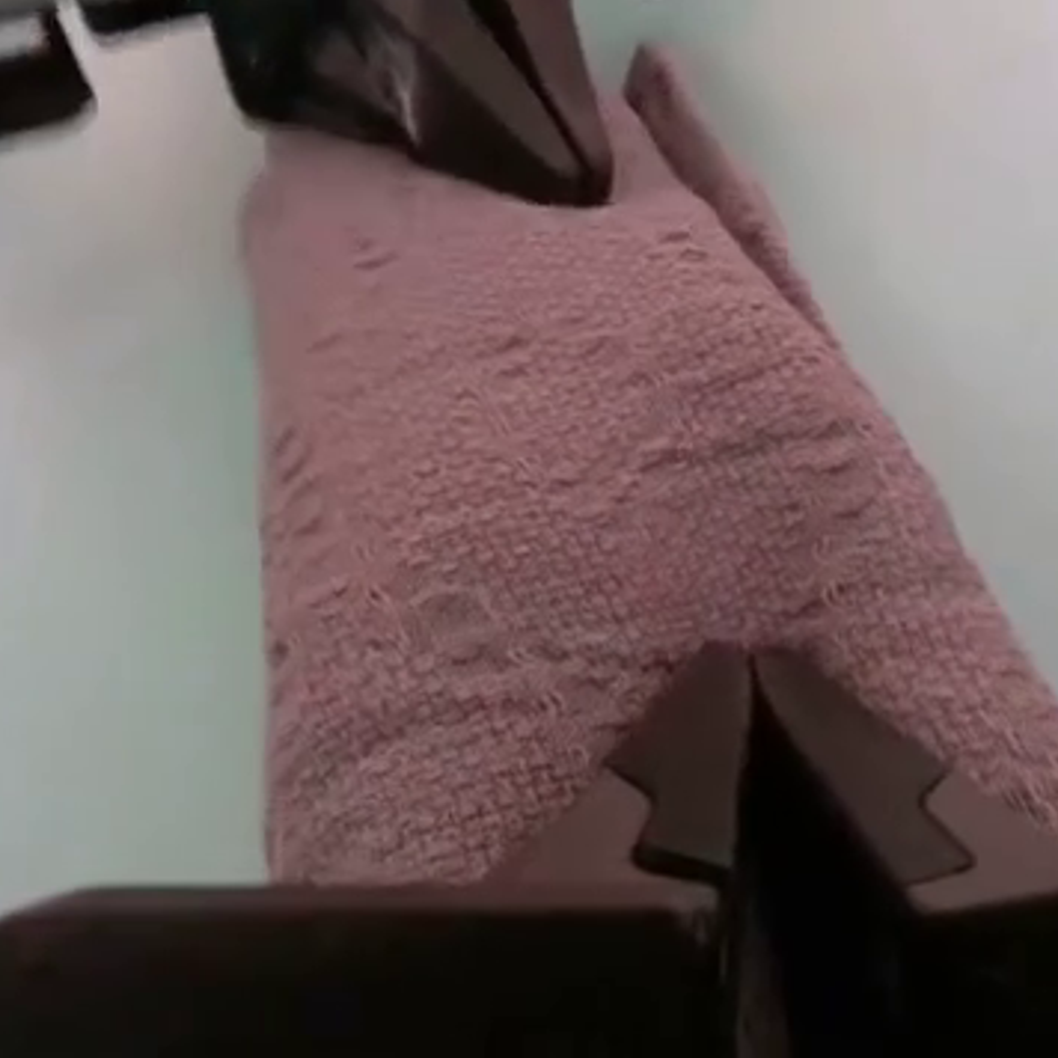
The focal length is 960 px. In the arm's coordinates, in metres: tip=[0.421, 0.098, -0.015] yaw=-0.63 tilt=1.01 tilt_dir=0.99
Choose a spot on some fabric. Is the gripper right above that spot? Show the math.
Fabric: at (595, 479)
Spot straight below the gripper: (740, 687)
Error right in the picture: about -0.016 m
Error up in the picture: about 0.020 m
Picture right, in the arm's axes = (cos(yaw), sin(yaw)) = (cos(-0.63), sin(-0.63)) = (0.808, -0.589)
Picture up, in the arm's axes = (-sin(yaw), cos(yaw)) = (0.589, 0.808)
Move = error right * picture right + error up * picture up = -0.016 * (0.808, -0.589) + 0.020 * (0.589, 0.808) = (-0.001, 0.026) m
Goal = tip + move = (0.421, 0.098) + (-0.001, 0.026) = (0.420, 0.124) m
Length of the move = sqrt((-0.001)^2 + 0.026^2) = 0.026 m
Lined up (within 0.02 m)? 0.026 >= 0.02, so no
